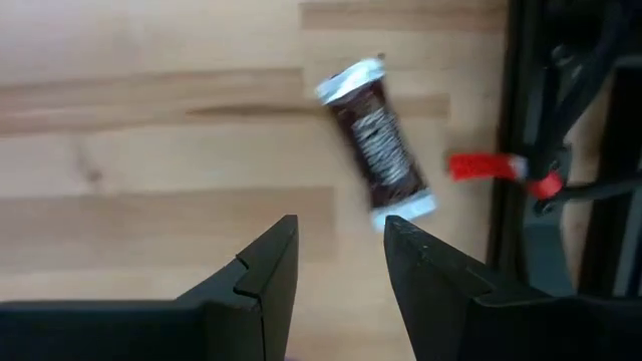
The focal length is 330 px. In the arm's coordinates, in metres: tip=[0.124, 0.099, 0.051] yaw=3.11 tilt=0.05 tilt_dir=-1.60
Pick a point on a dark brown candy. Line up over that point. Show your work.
Dark brown candy: at (376, 145)
Going straight down, the gripper lands at: (339, 180)
Error right in the picture ≈ 0.016 m
Error up in the picture ≈ 0.020 m
Picture right, in the arm's axes = (cos(yaw), sin(yaw)) = (cos(3.11), sin(3.11)) = (-1.000, 0.032)
Picture up, in the arm's axes = (-sin(yaw), cos(yaw)) = (-0.032, -1.000)
Move = error right × picture right + error up × picture up = 0.016 × (-1.000, 0.032) + 0.020 × (-0.032, -1.000) = (-0.017, -0.019) m
Target = tip + move = (0.124, 0.099) + (-0.017, -0.019) = (0.107, 0.080) m
Length of the move = √((-0.017)² + (-0.019)²) = 0.025 m
Lined up before the move (within 0.02 m)? 0.025 ≥ 0.02, so no
